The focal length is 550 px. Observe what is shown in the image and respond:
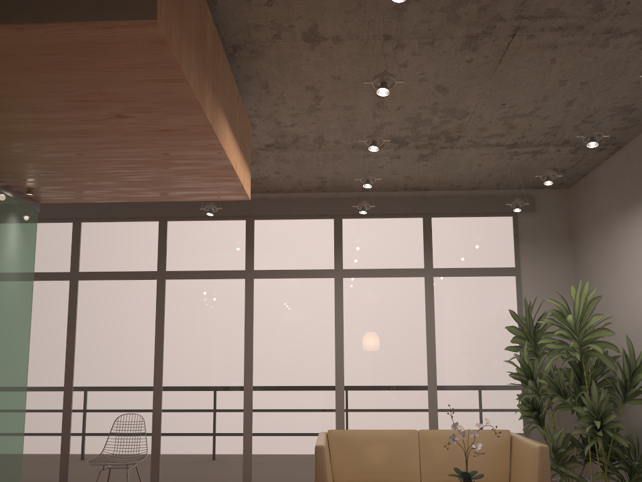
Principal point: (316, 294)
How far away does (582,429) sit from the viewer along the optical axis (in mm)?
4497

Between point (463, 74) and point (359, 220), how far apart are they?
8.74 ft

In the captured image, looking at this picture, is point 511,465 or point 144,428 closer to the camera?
point 511,465

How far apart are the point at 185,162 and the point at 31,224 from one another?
4.95ft

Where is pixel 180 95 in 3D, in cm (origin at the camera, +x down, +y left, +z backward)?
(-91, 62, -252)

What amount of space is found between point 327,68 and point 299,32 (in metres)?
0.44

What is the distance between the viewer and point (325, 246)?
6.35m

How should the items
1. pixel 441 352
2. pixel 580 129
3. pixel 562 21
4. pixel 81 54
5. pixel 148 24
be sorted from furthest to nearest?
pixel 441 352, pixel 580 129, pixel 562 21, pixel 81 54, pixel 148 24

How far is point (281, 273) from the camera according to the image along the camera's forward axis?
6314 millimetres

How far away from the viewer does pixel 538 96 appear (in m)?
4.16

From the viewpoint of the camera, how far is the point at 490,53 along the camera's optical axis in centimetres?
358

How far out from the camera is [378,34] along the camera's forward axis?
338 cm

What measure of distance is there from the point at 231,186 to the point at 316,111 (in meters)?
1.09

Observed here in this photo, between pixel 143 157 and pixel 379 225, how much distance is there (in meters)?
3.54

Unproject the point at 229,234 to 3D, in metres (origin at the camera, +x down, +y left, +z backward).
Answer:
(-0.70, 1.01, -6.41)

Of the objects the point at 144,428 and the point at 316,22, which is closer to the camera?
the point at 316,22

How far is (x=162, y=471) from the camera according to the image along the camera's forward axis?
6.09 m

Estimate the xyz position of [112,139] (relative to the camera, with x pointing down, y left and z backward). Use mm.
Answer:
(-843, 1107, -2998)

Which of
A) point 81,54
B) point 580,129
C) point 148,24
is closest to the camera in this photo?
point 148,24

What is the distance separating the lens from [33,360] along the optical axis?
6.30 meters

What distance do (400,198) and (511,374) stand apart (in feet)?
7.64

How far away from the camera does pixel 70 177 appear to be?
3.60m

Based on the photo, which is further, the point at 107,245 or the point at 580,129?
the point at 107,245
